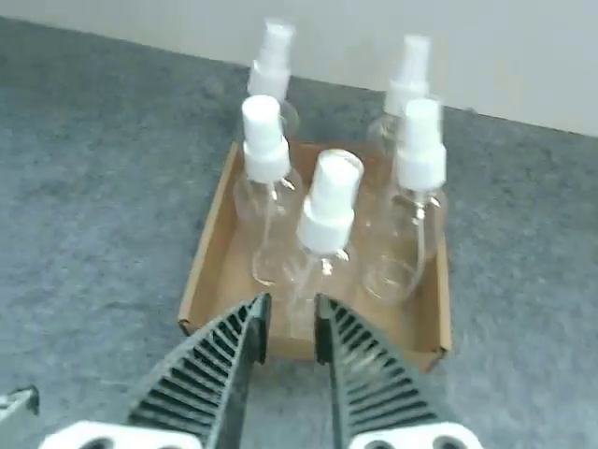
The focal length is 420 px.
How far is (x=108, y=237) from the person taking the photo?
321 mm

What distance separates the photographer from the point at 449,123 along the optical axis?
0.40m

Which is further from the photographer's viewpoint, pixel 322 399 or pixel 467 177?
pixel 467 177

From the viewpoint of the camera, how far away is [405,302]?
0.29m

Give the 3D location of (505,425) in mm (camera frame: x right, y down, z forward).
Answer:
(114, 116, 245)

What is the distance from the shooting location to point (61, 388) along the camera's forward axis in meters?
0.26

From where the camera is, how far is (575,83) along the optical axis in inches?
13.92

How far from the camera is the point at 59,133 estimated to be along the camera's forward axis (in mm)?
389

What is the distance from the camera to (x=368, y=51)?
1.301ft

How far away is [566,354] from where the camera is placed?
0.27 m

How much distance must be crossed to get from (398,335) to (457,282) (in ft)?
0.20

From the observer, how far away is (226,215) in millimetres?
299

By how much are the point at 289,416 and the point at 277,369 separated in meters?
0.03

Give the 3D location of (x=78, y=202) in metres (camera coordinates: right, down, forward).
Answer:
(-0.186, -0.018, 0.341)

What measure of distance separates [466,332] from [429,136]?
0.14m

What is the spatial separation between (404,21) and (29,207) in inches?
13.63

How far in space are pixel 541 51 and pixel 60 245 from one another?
0.41m

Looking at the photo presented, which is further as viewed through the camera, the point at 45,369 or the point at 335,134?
the point at 335,134

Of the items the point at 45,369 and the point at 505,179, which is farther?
the point at 505,179

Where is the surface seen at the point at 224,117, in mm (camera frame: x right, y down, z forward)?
(-81, -103, 403)

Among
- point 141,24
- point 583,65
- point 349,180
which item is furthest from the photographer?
point 141,24

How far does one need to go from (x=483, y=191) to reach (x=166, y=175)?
267mm

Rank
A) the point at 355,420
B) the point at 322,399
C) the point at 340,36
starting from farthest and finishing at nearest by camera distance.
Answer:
1. the point at 340,36
2. the point at 322,399
3. the point at 355,420
